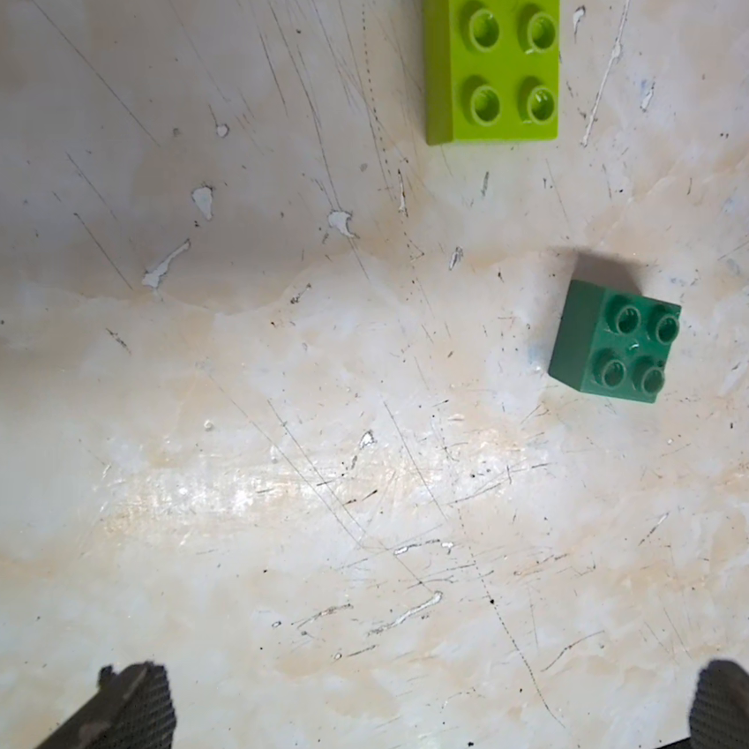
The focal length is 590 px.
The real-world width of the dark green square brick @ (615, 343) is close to 36 mm.
